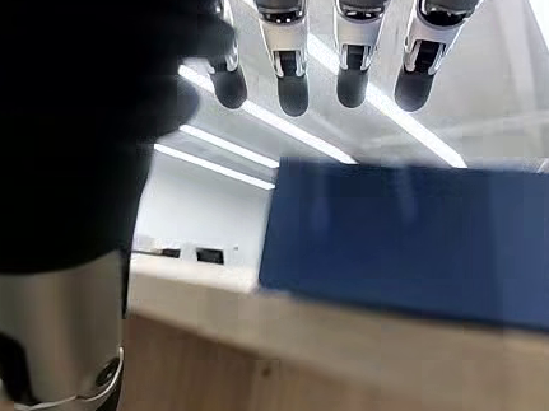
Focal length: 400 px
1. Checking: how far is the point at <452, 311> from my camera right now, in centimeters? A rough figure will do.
That's 13 centimeters.
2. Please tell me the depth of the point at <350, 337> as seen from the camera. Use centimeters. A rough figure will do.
Looks like 15 centimeters.
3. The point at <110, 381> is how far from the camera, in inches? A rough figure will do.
It's about 3 inches away.
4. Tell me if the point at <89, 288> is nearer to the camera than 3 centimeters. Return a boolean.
false
